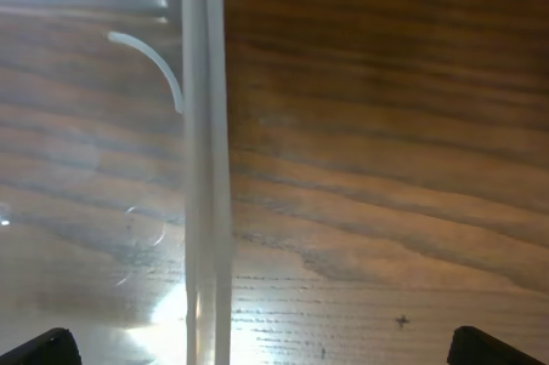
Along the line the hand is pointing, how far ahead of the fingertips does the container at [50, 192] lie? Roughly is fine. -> The remaining forward travel before the fingers are even with the container at [50, 192] is 8 centimeters.
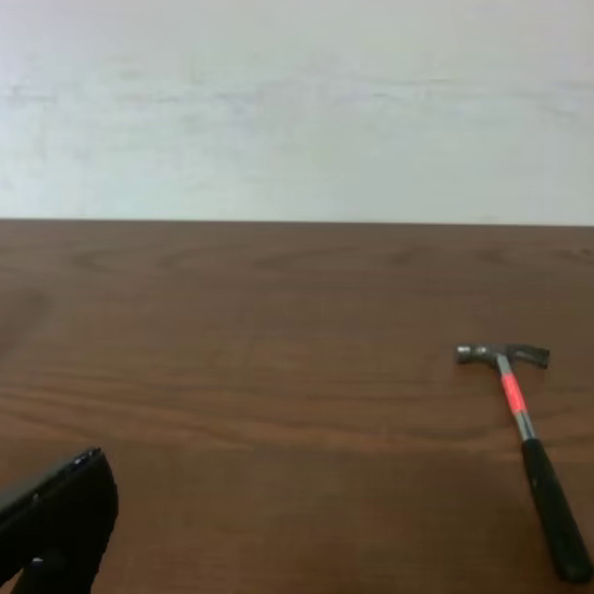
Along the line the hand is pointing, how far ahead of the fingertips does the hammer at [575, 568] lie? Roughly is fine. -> The remaining forward travel before the fingers are even with the hammer at [575, 568] is 10 centimeters.
